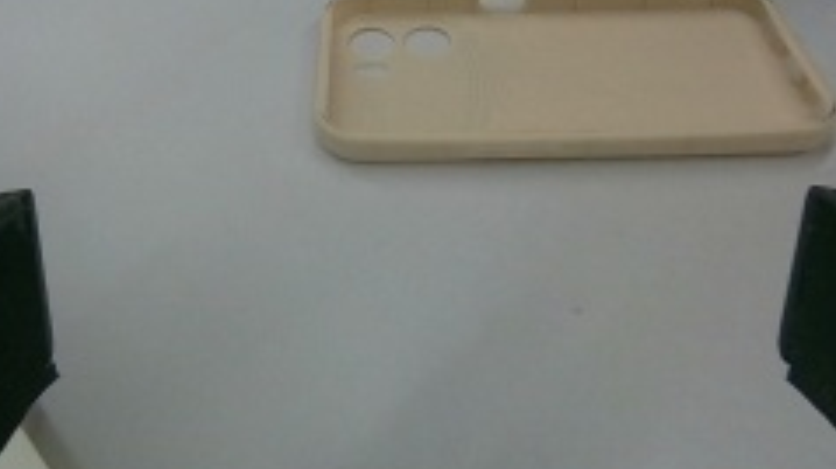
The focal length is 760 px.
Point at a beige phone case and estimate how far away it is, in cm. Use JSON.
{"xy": [547, 75], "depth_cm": 27.5}
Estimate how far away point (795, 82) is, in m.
0.27
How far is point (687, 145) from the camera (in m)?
0.24
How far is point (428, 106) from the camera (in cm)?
26.5
